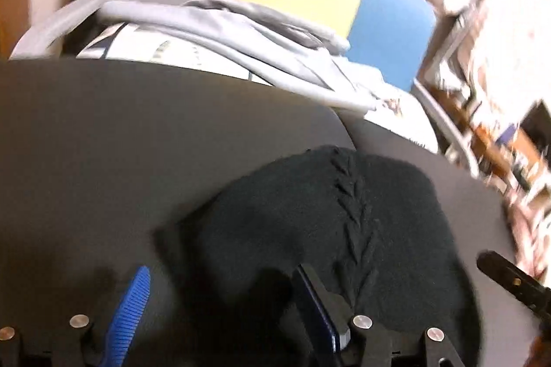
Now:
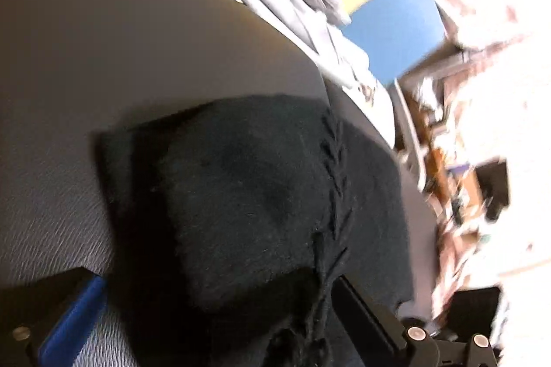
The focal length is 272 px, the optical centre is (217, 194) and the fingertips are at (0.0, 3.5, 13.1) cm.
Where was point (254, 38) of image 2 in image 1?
[264, 105]
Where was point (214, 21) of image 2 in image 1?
[224, 104]
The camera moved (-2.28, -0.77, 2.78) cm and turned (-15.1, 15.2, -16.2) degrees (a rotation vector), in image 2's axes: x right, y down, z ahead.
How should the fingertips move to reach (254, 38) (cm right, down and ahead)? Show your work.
In image 1: (264, 105)
Lens distortion: noticeable, but triangulation still works here
With the camera's turn undone = (264, 105) rotated by (15.1, -15.2, 16.2) degrees = (229, 29)
Parallax in x = 229 - 254 = -25 px
Pixels from centre = 229 - 217 = 12 px
Depth = (focal length * move right - pixels from centre * move ahead) / parallax = (272 * (-2.28) - 12 * 2.78) / (-25) = (-620.16 - 33.36) / (-25) = -653.52 / (-25) = 26.1 cm
Right of the camera ~ 4.0 cm
Down from the camera ~ -17.2 cm
From the fingertips = (right, down, depth) - fingertips = (4.0, -17.2, 26.1) - (0.0, 3.5, 13.1) = (4.0, -20.7, 13.0) cm
If I closed now, would that point be between the fingertips? no
